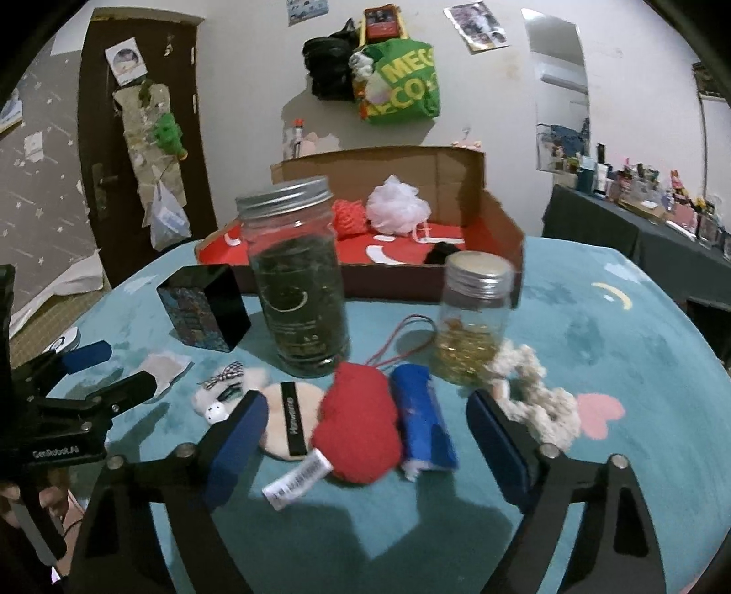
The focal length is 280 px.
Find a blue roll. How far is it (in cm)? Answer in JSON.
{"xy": [425, 416], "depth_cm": 14.0}
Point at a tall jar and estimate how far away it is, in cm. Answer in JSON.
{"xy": [299, 283], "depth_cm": 15.5}
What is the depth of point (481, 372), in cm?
15.6
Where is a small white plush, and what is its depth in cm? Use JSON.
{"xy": [229, 393], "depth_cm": 16.8}
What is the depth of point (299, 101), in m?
1.013
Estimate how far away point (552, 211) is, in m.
1.008
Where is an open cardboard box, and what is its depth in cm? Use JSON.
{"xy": [457, 174], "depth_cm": 40.1}
